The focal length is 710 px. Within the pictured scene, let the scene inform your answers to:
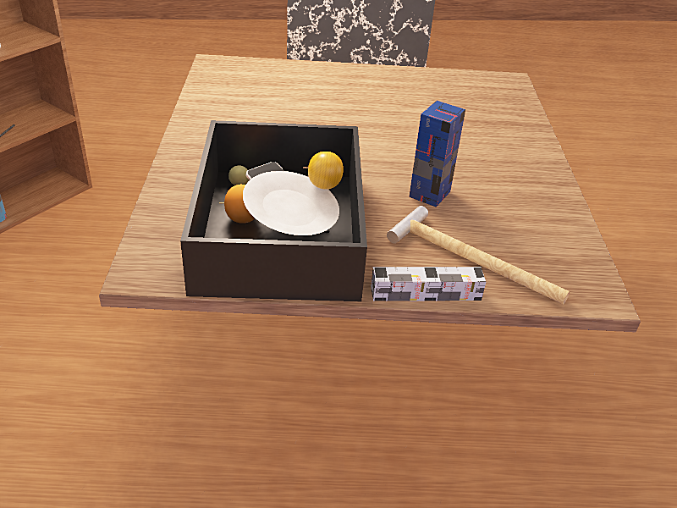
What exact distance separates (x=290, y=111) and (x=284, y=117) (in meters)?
0.034

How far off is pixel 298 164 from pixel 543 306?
587 mm

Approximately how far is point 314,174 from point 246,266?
240 millimetres

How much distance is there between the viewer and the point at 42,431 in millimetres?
1798

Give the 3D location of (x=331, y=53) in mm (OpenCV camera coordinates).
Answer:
(-27, -739, 2630)

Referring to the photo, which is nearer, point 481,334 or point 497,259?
point 497,259

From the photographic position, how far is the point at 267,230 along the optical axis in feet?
4.483

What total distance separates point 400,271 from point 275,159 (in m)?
0.428

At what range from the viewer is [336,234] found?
1368mm

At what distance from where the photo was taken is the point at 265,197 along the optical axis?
131.4cm

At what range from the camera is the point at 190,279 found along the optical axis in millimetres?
1192

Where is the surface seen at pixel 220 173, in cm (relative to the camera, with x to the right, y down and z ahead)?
(-25.0, -17.0, 151.1)

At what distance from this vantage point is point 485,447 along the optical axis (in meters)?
1.836

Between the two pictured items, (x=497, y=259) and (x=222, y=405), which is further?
(x=222, y=405)

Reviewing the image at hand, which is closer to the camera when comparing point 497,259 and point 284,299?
point 284,299

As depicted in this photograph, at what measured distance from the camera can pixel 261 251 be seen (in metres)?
1.156

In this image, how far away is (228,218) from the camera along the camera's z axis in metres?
1.389
